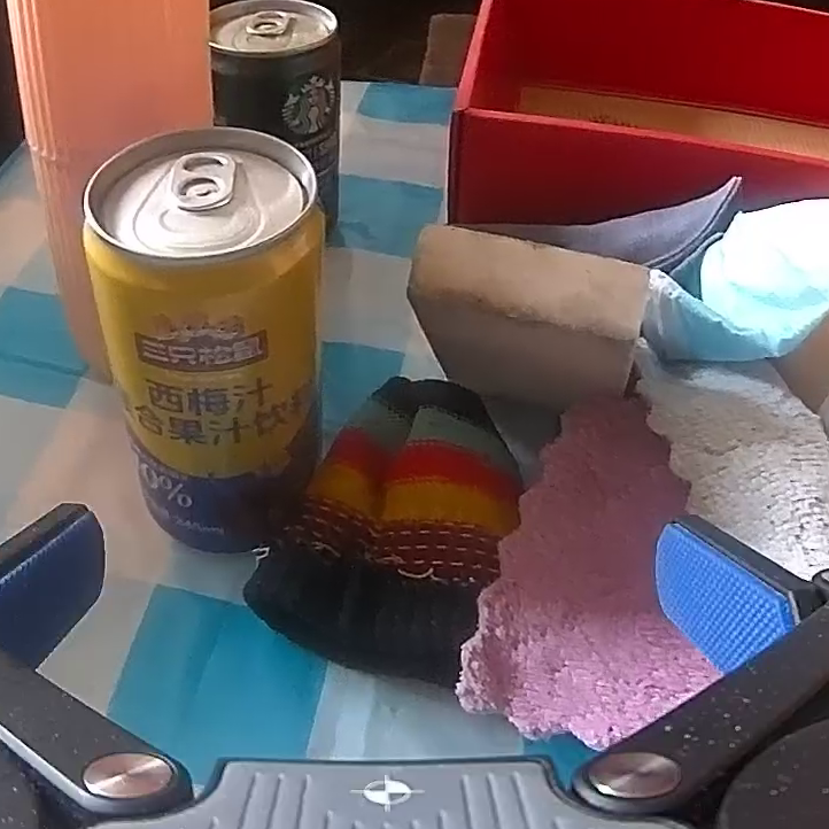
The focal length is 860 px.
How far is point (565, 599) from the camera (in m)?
0.190
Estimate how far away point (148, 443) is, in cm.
20.7
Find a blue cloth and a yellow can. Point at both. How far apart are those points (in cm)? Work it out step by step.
Blue cloth: pixel (748, 297), depth ≈ 22.1 cm
Yellow can: pixel (200, 225), depth ≈ 17.7 cm
Difference in the image plane ≈ 13.9 cm
Depth difference = 22.1 - 17.7 = 4.4 cm
Distance = √(difference in the image plane² + depth difference²) = √(13.9² + 4.4²) = 14.6 cm
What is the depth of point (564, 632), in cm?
18.5
